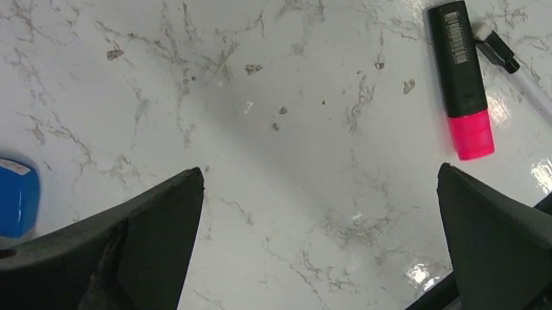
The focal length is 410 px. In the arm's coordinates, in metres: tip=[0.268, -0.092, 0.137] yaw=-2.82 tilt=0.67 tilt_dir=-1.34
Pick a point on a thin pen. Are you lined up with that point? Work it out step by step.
Thin pen: at (522, 76)
Going straight down, the gripper lands at: (307, 113)
Offset right in the image ≈ 0.148 m
Offset up in the image ≈ 0.023 m
Image right, in the arm's axes = (cos(yaw), sin(yaw)) = (cos(-2.82), sin(-2.82)) = (-0.949, -0.316)
Image up, in the arm's axes = (-sin(yaw), cos(yaw)) = (0.316, -0.949)
Move = offset right × image right + offset up × image up = 0.148 × (-0.949, -0.316) + 0.023 × (0.316, -0.949) = (-0.133, -0.069) m
Goal = tip + move = (0.268, -0.092) + (-0.133, -0.069) = (0.135, -0.161) m
Distance to move = √((-0.133)² + (-0.069)²) = 0.150 m
Lined up (within 0.02 m)? 0.150 ≥ 0.02, so no
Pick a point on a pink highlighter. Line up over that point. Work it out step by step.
Pink highlighter: at (462, 76)
Going straight down, the gripper lands at: (307, 113)
Offset right in the image ≈ 0.100 m
Offset up in the image ≈ 0.025 m
Image right, in the arm's axes = (cos(yaw), sin(yaw)) = (cos(-2.82), sin(-2.82)) = (-0.949, -0.316)
Image up, in the arm's axes = (-sin(yaw), cos(yaw)) = (0.316, -0.949)
Move = offset right × image right + offset up × image up = 0.100 × (-0.949, -0.316) + 0.025 × (0.316, -0.949) = (-0.087, -0.055) m
Goal = tip + move = (0.268, -0.092) + (-0.087, -0.055) = (0.181, -0.147) m
Distance to move = √((-0.087)² + (-0.055)²) = 0.103 m
Lined up before moving (within 0.02 m)? 0.103 ≥ 0.02, so no
